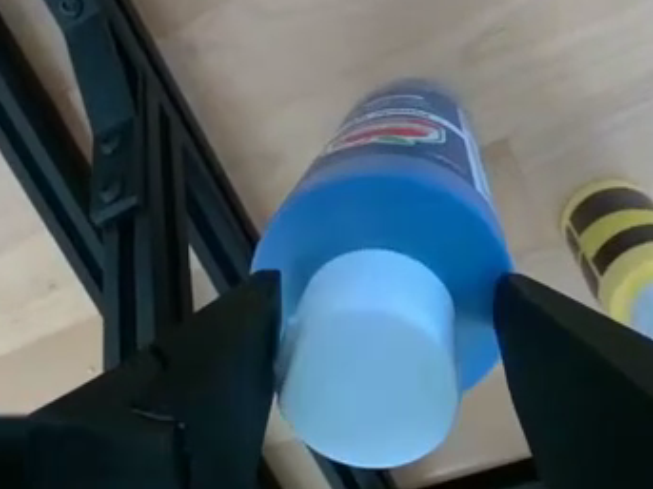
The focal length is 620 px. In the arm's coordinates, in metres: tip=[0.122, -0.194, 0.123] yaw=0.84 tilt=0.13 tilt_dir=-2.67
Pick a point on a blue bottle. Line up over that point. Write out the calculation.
Blue bottle: pixel (393, 250)
Going straight down, the gripper lands at: (388, 297)
Offset right in the picture: about 0.000 m
Offset up in the picture: about 0.008 m
Picture right, in the arm's axes = (cos(yaw), sin(yaw)) = (cos(0.84), sin(0.84)) = (0.667, 0.745)
Picture up, in the arm's axes = (-sin(yaw), cos(yaw)) = (-0.745, 0.667)
Move = offset right * picture right + offset up * picture up = 0.000 * (0.667, 0.745) + 0.008 * (-0.745, 0.667) = (-0.006, 0.005) m
New position = tip + move = (0.122, -0.194) + (-0.006, 0.005) = (0.116, -0.189) m
Distance to move = sqrt((-0.006)^2 + 0.005^2) = 0.008 m
Lined up before the move (within 0.02 m)? 0.008 < 0.02, so yes
